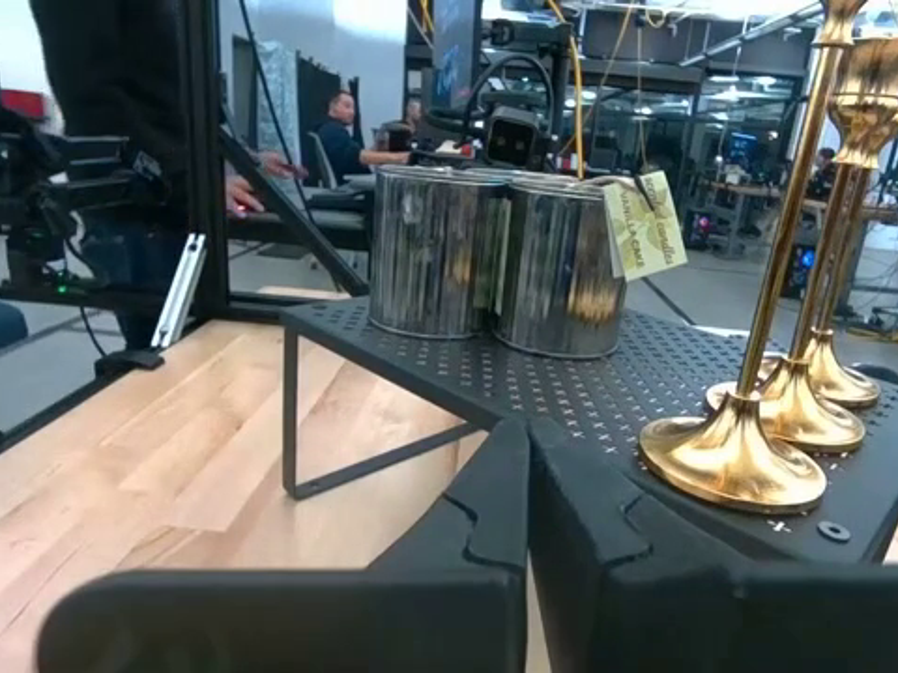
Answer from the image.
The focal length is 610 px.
> Please report the distance between the lens and the gold candle stick holder located at (x=711, y=455). A rough figure will do.
around 21 cm
> Check whether the paper tag located at (x=646, y=227) measures more than 6.6 cm from side to side. True or false?
false
> If I drew a straight line from the paper tag located at (x=646, y=227) to the gold candle stick holder located at (x=711, y=455), how long would it be? A rough figure will do.
around 14 cm
> Depth of the paper tag located at (x=646, y=227) from the viewer? A rough figure will do.
around 31 cm
